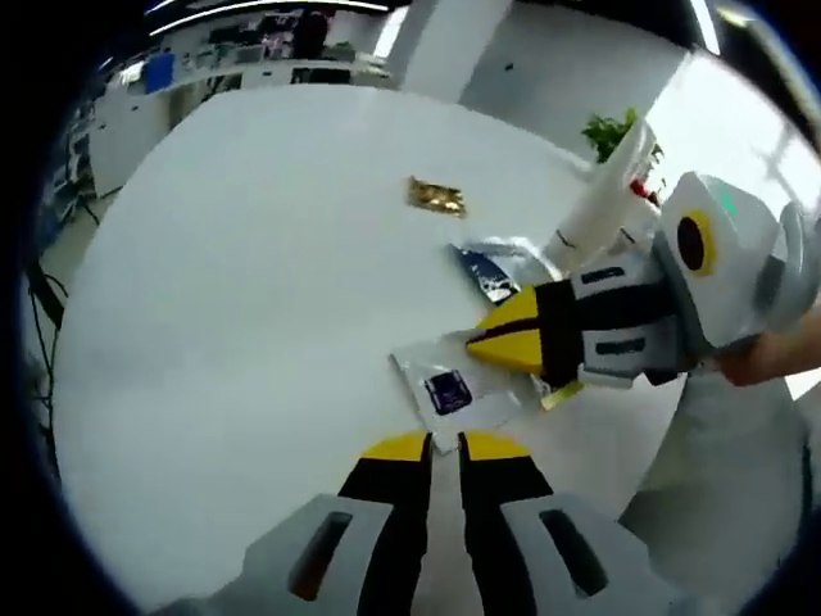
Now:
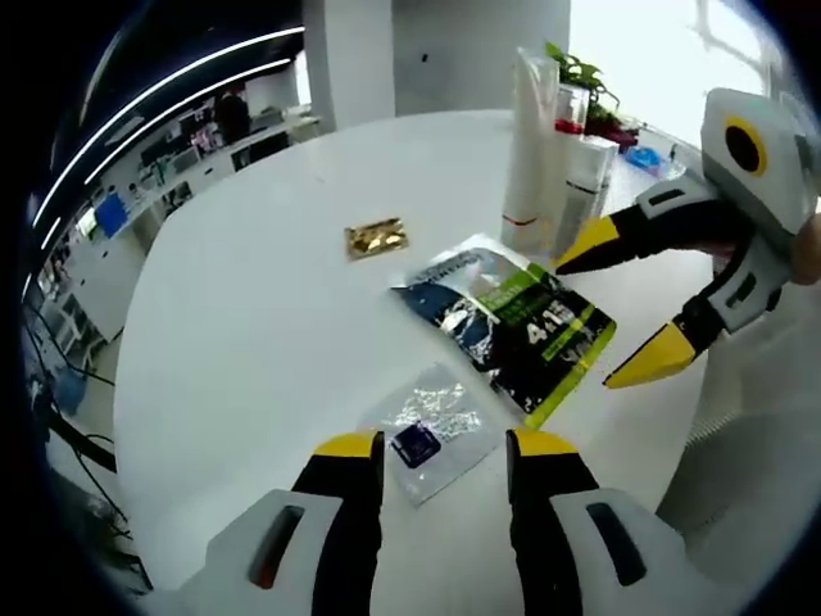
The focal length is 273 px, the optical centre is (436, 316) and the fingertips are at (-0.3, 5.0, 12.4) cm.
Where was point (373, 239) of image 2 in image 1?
[434, 197]
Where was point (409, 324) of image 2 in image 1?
[455, 283]
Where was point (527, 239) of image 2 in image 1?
[564, 259]
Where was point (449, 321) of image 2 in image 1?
[494, 294]
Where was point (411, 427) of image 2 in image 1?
[446, 374]
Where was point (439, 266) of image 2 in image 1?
[491, 246]
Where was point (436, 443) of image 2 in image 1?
[468, 395]
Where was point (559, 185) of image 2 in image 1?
[613, 229]
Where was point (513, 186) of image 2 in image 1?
[576, 215]
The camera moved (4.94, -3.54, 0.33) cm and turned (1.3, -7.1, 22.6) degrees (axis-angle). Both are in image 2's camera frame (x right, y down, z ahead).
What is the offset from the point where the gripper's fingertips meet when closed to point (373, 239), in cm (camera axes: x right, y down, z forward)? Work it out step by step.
In image 1: (434, 197)
Lens distortion: small
Without the rotation = (434, 197) rotated by (-1.3, 7.1, -22.6) degrees = (423, 208)
Disparity in x = 423 − 373 = 50 px
Pixels from centre = 423 − 436 = -13 px
Depth = (focal length × move right − pixels from centre × move ahead) ÷ disparity = (273 × 4.94 − (-13) × 0.33) ÷ 50 = (1348.62 − (-4.29)) ÷ 50 = 1352.91 ÷ 50 = 27.1 cm
Right of the camera ≈ -6.6 cm
Down from the camera ≈ -7.9 cm
Offset = (right, down, depth) − fingertips = (-6.6, -7.9, 27.1) − (-0.3, 5.0, 12.4) = (-6.3, -12.9, 14.7) cm
If I closed now, would that point be between the fingertips? no
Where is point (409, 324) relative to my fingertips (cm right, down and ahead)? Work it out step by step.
In image 1: (455, 283)
Lens distortion: small
Without the rotation = (455, 283) rotated by (-1.3, 7.1, -22.6) degrees = (475, 277)
Disparity in x = 475 − 409 = 66 px
Pixels from centre = 475 − 436 = 39 px
Depth = (focal length × move right − pixels from centre × move ahead) ÷ disparity = (273 × 4.94 − 39 × 0.33) ÷ 66 = (1348.62 − 12.87) ÷ 66 = 1335.75 ÷ 66 = 20.2 cm
Right of the camera = (x − centre x) × depth ÷ focal length = (409 − 436) × 20.2 ÷ 273 = -2.0 cm
Down from the camera = (y − centre y) × depth ÷ focal length = (324 − 316) × 20.2 ÷ 273 = 0.6 cm
Offset = (right, down, depth) − fingertips = (-2.0, 0.6, 20.2) − (-0.3, 5.0, 12.4) = (-1.7, -4.4, 7.8) cm
If I closed now, would that point be between the fingertips? no
